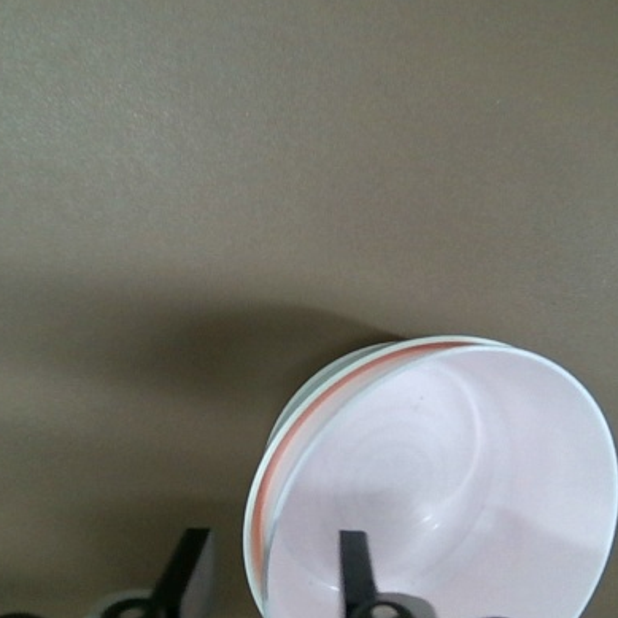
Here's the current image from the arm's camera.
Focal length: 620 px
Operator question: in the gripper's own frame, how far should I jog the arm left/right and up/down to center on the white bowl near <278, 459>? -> The sideways and vertical offset from the gripper's axis to the white bowl near <278, 459> is 0.001 m to the right and 0.026 m up.
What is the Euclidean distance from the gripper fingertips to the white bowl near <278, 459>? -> Straight-line range from the fingertips to the white bowl near <278, 459>: 0.028 m.
